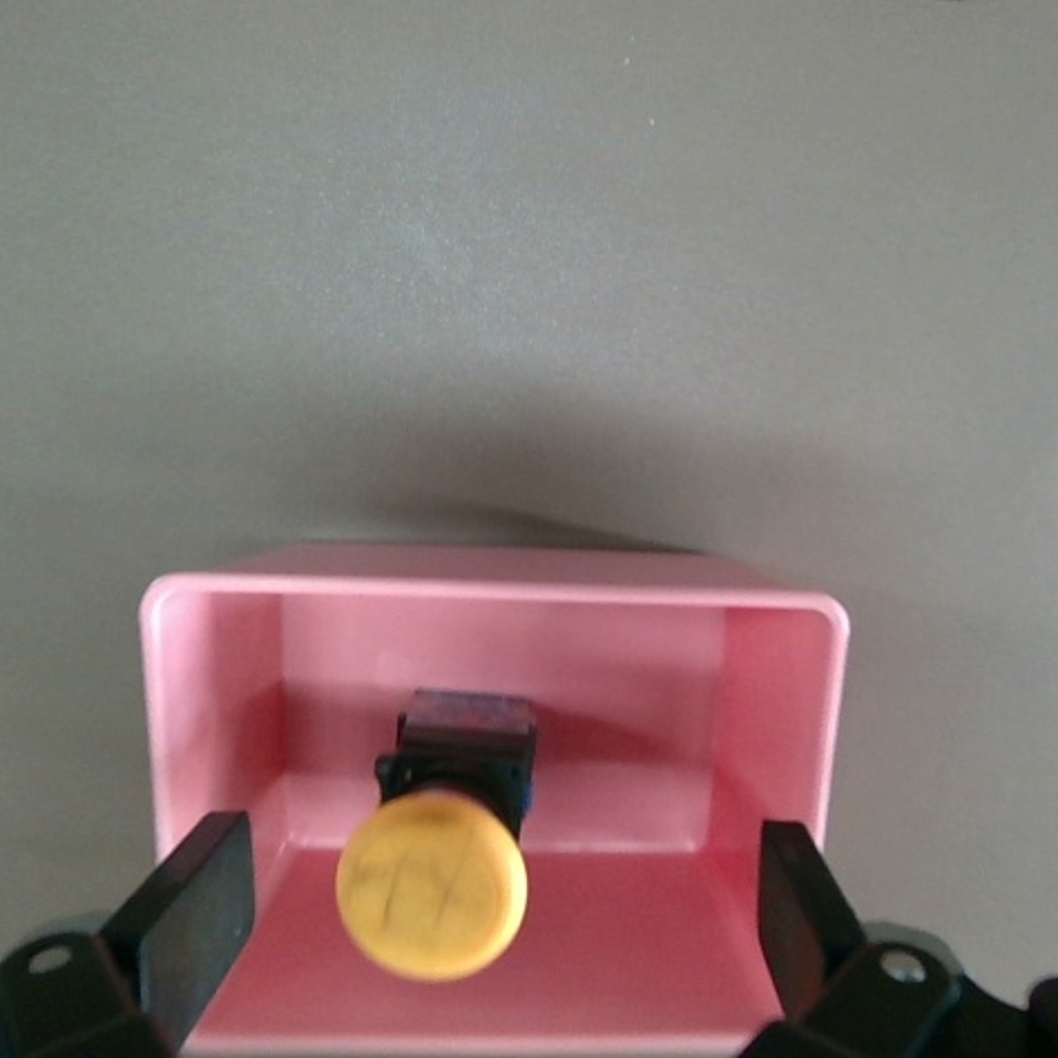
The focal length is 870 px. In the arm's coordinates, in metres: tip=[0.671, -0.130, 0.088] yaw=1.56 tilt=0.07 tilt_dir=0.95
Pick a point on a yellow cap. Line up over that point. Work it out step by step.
Yellow cap: at (434, 869)
Spot straight below the gripper: (513, 689)
Offset right in the picture ≈ -0.016 m
Offset up in the picture ≈ -0.009 m
Picture right, in the arm's axes = (cos(yaw), sin(yaw)) = (cos(1.56), sin(1.56)) = (0.011, 1.000)
Picture up, in the arm's axes = (-sin(yaw), cos(yaw)) = (-1.000, 0.011)
Move = offset right · picture right + offset up · picture up = -0.016 · (0.011, 1.000) + (-0.009) · (-1.000, 0.011) = (0.009, -0.016) m
Target = tip + move = (0.671, -0.130) + (0.009, -0.016) = (0.680, -0.146) m
Length of the move = √(0.009² + (-0.016)²) = 0.018 m
Already lined up (within 0.02 m)? 0.018 < 0.02, so yes
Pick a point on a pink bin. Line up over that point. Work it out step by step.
Pink bin: at (681, 677)
Spot straight below the gripper: (513, 689)
Offset right in the picture ≈ 0.049 m
Offset up in the picture ≈ 0.001 m
Picture right, in the arm's axes = (cos(yaw), sin(yaw)) = (cos(1.56), sin(1.56)) = (0.011, 1.000)
Picture up, in the arm's axes = (-sin(yaw), cos(yaw)) = (-1.000, 0.011)
Move = offset right · picture right + offset up · picture up = 0.049 · (0.011, 1.000) + 0.001 · (-1.000, 0.011) = (0.000, 0.049) m
Target = tip + move = (0.671, -0.130) + (0.000, 0.049) = (0.671, -0.081) m
Length of the move = √(0.000² + 0.049²) = 0.049 m
Already lined up (within 0.02 m)? 0.049 ≥ 0.02, so no
